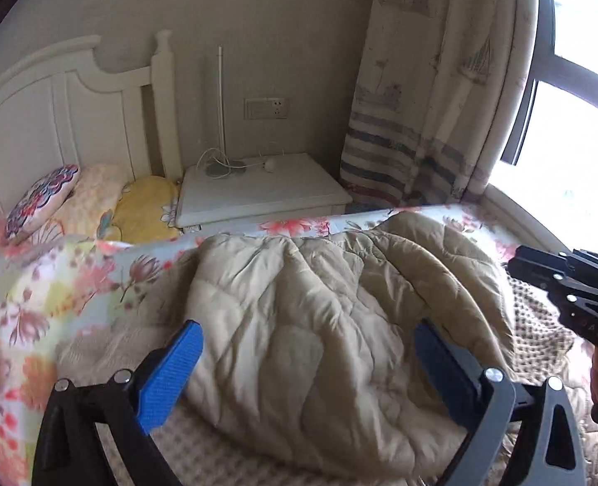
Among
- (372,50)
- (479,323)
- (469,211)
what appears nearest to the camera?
(479,323)

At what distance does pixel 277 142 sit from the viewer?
38.82 inches

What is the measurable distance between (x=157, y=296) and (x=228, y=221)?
478 millimetres

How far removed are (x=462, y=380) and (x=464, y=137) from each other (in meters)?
0.64

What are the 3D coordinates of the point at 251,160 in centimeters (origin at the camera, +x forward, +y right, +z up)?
(97.3, -18.9, 32.7)

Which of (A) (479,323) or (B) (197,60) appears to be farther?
(B) (197,60)

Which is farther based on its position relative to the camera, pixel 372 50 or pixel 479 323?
pixel 372 50

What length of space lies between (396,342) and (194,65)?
0.98 m

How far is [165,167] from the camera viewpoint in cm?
85.8

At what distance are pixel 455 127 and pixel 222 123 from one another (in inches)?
30.33

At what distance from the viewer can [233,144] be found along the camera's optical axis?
932 mm

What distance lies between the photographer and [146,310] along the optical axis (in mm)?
227

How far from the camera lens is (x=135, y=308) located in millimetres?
246

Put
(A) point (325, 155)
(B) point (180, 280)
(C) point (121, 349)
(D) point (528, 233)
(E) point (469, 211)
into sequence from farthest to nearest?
(A) point (325, 155) → (E) point (469, 211) → (D) point (528, 233) → (B) point (180, 280) → (C) point (121, 349)

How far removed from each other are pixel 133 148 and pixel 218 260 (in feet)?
2.83

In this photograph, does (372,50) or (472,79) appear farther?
(372,50)

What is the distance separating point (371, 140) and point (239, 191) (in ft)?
1.52

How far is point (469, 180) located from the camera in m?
0.50

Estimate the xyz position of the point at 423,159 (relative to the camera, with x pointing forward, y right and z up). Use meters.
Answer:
(0.654, 0.359, 0.246)

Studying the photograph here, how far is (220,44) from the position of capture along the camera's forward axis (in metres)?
0.67

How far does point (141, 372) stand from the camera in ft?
0.22

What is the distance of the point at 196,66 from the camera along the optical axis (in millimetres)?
695

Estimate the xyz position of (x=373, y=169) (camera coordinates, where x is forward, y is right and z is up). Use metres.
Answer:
(0.816, 0.249, 0.251)
